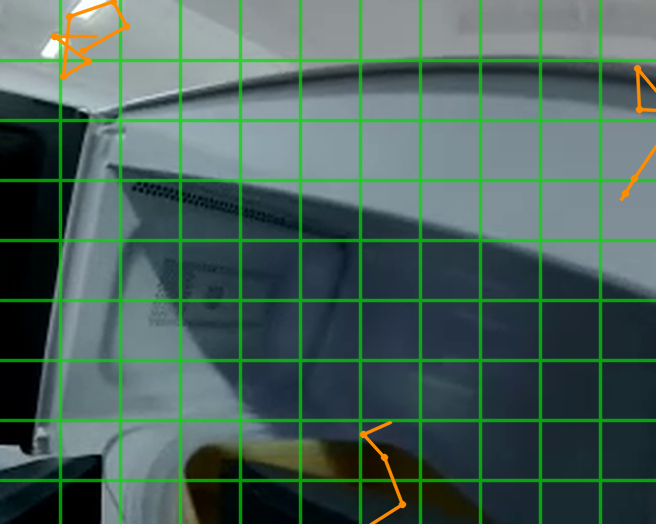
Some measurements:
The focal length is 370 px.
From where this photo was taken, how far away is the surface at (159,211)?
24.0 cm
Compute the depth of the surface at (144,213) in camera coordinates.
23.1 cm
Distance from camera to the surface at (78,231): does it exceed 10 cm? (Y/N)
Y
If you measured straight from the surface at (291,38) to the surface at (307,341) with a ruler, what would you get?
294.9 cm
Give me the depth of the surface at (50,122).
17.3 cm
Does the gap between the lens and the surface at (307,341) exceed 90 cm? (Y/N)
N
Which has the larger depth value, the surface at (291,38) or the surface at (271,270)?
The surface at (291,38)
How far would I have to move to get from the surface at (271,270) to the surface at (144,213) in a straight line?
13.5 cm
